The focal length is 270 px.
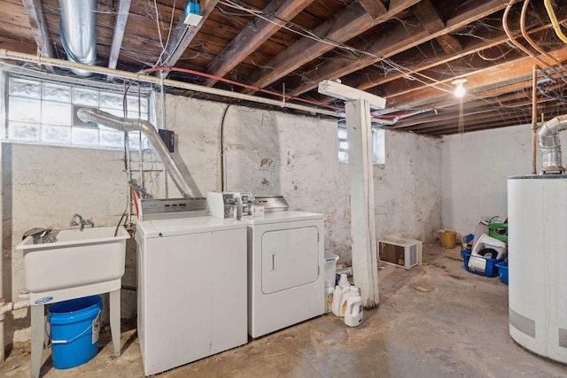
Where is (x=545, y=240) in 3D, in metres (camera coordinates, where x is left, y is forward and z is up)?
(-1.79, 1.83, -0.35)

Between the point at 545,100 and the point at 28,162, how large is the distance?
4.91 m

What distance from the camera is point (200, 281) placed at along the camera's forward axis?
1827 millimetres

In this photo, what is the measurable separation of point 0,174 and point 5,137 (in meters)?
0.32

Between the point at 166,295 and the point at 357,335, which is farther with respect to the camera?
the point at 357,335

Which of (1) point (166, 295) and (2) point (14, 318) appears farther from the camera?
(2) point (14, 318)

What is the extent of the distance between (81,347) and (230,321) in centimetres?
101

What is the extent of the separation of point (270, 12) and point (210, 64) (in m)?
0.97

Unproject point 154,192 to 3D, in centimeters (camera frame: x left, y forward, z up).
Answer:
(124, 256, -3)

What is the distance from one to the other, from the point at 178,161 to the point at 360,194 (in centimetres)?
182

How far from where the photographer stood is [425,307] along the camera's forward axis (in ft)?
8.55

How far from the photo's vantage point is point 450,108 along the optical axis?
3434 millimetres

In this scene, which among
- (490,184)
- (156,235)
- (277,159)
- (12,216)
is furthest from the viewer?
(490,184)

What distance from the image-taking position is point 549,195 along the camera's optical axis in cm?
180

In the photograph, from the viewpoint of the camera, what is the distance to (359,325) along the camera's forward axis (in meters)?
2.29

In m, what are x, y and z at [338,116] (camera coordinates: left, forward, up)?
(-0.73, 3.54, 0.96)

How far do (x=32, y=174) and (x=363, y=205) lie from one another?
2.78m

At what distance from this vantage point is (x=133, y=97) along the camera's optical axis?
258cm

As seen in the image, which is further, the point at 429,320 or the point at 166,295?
the point at 429,320

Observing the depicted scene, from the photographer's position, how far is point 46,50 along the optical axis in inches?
74.3

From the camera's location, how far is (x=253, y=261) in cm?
203

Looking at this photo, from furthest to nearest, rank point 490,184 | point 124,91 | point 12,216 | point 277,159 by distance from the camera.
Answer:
point 490,184 → point 277,159 → point 124,91 → point 12,216

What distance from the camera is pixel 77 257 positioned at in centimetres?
171
